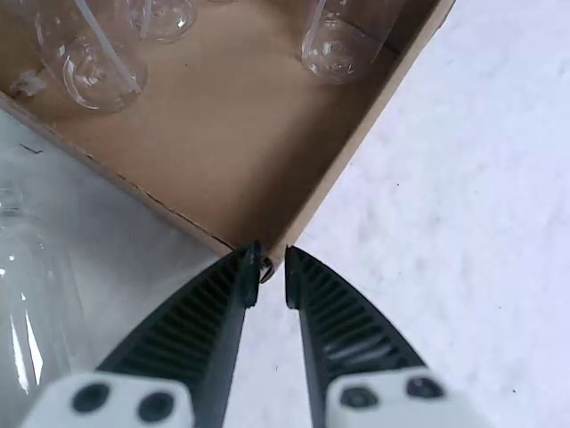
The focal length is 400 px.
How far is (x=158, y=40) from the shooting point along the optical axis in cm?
21.8

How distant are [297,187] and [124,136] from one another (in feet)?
0.296

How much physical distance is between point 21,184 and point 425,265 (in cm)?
19.9

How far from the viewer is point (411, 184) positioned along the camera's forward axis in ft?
0.716

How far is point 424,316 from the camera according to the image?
197 mm

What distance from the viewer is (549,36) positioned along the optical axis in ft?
0.873

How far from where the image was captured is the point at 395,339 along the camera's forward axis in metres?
0.095

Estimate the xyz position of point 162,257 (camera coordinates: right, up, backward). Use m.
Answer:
(-0.061, -0.020, -0.188)

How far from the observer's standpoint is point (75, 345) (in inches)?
6.76

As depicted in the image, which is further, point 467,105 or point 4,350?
point 467,105

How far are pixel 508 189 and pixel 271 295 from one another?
14.5 cm

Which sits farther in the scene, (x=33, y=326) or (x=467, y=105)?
(x=467, y=105)

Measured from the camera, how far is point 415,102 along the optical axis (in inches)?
9.25

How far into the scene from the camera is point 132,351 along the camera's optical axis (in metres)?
0.091

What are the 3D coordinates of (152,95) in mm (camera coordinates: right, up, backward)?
(-73, 61, -209)

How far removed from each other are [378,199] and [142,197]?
0.119 meters

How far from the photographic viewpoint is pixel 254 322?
18.6 centimetres

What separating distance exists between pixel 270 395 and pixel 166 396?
113mm

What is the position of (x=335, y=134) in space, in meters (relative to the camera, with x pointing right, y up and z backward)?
(0.023, 0.043, -0.218)

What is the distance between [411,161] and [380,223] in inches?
1.63
